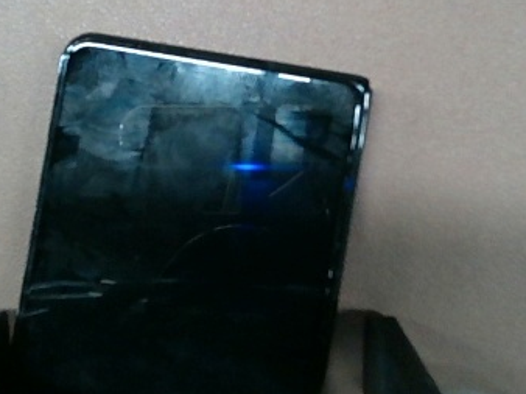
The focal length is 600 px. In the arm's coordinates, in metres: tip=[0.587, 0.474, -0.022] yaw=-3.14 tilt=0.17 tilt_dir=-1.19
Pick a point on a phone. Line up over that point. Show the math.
Phone: at (182, 287)
Going straight down, the gripper lands at: (192, 330)
Error right in the picture ≈ 0.001 m
Error up in the picture ≈ 0.018 m
Picture right, in the arm's axes = (cos(yaw), sin(yaw)) = (cos(-3.14), sin(-3.14)) = (-1.000, -0.002)
Picture up, in the arm's axes = (-sin(yaw), cos(yaw)) = (0.002, -1.000)
Move = error right * picture right + error up * picture up = 0.001 * (-1.000, -0.002) + 0.018 * (0.002, -1.000) = (-0.001, -0.018) m
Target = tip + move = (0.587, 0.474) + (-0.001, -0.018) = (0.586, 0.456) m
Length of the move = sqrt((-0.001)^2 + (-0.018)^2) = 0.018 m
Lined up before moving (within 0.02 m)? 0.018 < 0.02, so yes
